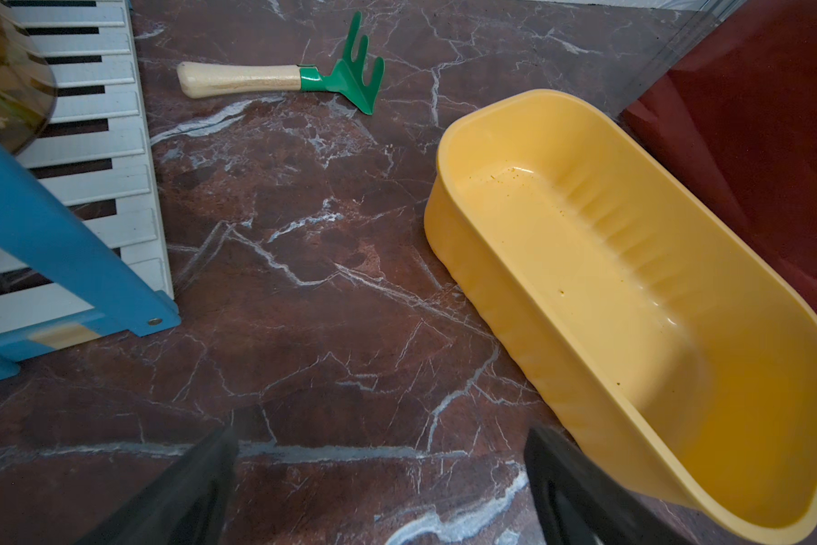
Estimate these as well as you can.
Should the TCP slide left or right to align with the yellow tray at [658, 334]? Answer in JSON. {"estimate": "right"}
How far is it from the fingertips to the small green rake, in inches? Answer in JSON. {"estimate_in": 10.1}
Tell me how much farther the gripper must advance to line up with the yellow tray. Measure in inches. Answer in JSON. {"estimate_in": 4.8}
